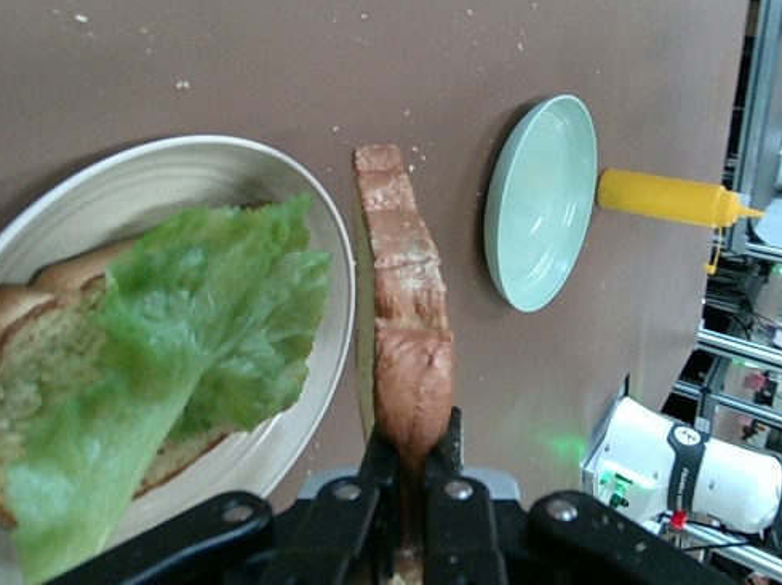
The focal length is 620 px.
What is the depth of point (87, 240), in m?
0.246
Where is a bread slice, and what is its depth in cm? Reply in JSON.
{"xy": [26, 346], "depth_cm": 21.8}
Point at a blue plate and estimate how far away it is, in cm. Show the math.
Pixel: (544, 173)
Edges: (518, 309), (561, 96)
Apparent span = √((561 − 518)² + (309 − 96)²) = 217 px
Real span ≈ 19.9 cm
Distance from the camera = focal length × real span ÷ apparent span = 620 × 19.9 ÷ 217 = 56.9 cm
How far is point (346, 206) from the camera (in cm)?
37.7
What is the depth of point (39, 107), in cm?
22.7
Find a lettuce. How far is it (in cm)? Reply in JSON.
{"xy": [211, 309], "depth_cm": 27.0}
